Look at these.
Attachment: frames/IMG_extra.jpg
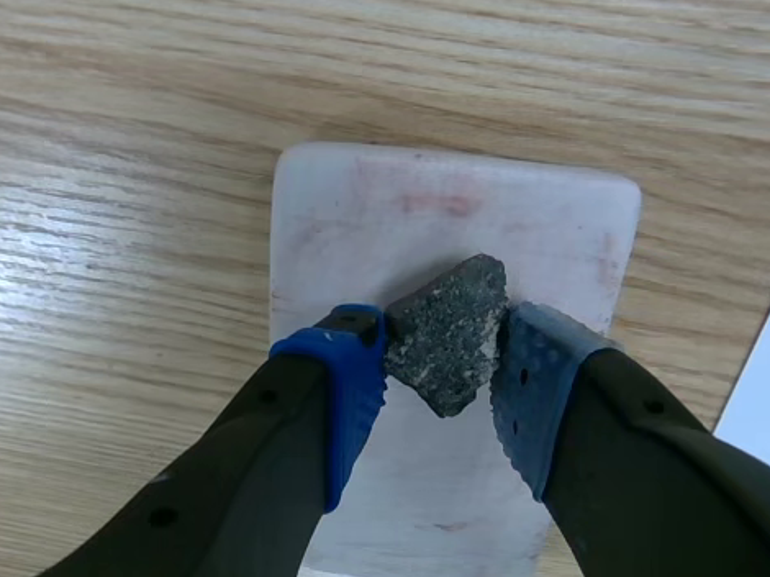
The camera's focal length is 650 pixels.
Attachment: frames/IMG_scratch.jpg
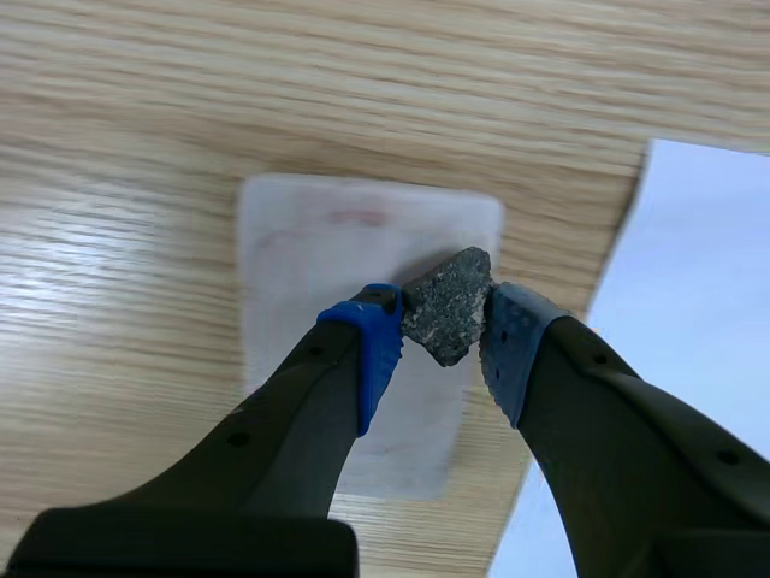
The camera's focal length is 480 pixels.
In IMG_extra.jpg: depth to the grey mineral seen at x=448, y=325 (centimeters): 12.9
